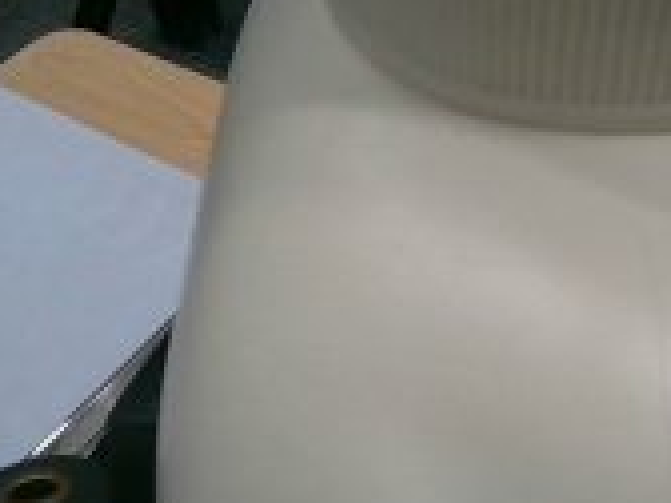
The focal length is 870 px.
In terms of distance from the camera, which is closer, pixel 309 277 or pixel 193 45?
pixel 309 277

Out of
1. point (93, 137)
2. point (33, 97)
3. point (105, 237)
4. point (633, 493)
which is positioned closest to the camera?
point (633, 493)

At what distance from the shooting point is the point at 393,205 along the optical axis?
68 mm

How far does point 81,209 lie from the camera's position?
419 mm

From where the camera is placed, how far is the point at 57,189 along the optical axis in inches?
16.88

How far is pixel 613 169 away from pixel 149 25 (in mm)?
1621

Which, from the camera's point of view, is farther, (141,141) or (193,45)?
(193,45)

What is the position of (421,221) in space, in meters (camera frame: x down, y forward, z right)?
(-0.002, 0.067, 0.007)

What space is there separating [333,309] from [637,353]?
0.023 m

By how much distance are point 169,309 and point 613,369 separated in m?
0.329

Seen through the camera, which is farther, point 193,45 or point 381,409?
point 193,45

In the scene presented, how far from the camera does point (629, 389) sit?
58mm

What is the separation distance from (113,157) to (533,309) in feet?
1.313

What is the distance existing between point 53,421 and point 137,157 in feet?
0.477

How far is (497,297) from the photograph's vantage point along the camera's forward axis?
6.3 cm

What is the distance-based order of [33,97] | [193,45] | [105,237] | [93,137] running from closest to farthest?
1. [105,237]
2. [93,137]
3. [33,97]
4. [193,45]

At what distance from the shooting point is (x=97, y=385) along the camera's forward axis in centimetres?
35.4

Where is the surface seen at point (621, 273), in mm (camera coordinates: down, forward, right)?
(2, 62, 21)

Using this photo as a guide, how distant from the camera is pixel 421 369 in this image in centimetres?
6.2

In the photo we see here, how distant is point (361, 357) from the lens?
64 mm

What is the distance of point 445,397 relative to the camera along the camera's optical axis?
2.40 inches

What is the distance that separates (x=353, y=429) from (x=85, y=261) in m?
0.353

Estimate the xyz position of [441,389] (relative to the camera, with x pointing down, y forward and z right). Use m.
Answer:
(0.010, 0.061, 0.008)
